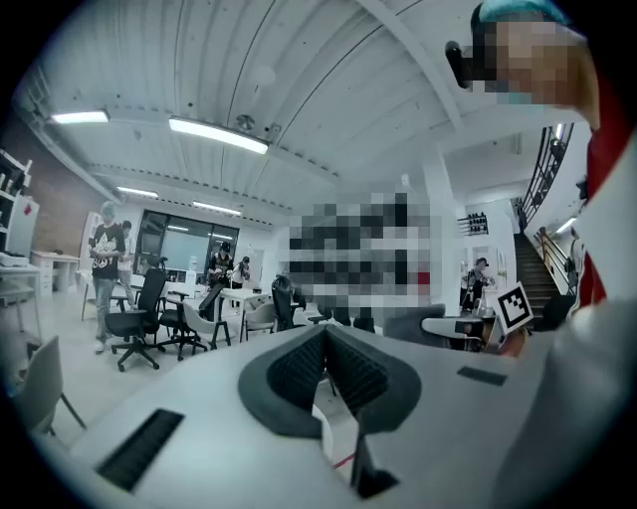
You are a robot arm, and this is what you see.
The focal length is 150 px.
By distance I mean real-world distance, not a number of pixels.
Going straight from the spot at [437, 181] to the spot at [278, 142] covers 2.04 metres.
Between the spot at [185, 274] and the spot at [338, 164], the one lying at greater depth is the spot at [185, 274].
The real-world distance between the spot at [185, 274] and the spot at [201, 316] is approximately 3.67 metres.
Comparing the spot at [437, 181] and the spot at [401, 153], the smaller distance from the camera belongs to the spot at [437, 181].
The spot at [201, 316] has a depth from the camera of 1.41 metres.
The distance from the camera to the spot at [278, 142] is 1.78 metres.
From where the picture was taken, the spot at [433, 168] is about 1.27 metres away.
